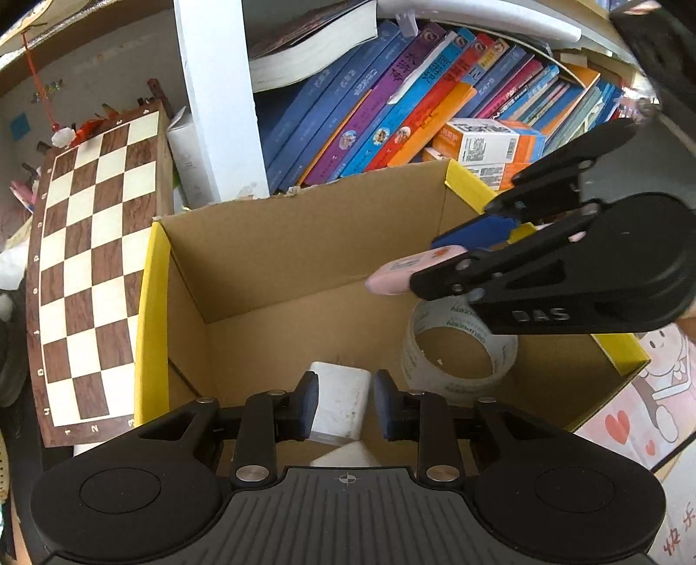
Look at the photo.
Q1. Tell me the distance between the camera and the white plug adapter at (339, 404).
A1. 20.2 cm.

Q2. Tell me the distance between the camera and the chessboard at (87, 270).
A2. 18.5 cm.

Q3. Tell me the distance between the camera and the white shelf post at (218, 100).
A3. 17.6 cm.

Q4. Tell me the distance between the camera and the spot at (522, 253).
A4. 10.7 cm.

